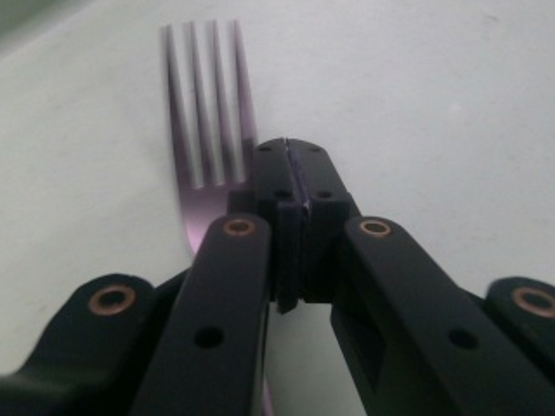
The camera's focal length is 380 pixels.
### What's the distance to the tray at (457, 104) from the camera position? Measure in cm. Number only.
12.5

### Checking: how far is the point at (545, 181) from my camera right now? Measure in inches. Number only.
5.0

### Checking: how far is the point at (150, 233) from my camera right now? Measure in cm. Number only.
10.1

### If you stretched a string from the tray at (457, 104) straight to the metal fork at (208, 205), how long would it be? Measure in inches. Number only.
3.4

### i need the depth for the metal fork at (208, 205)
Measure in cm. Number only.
9.7

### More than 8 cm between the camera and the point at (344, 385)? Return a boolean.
true

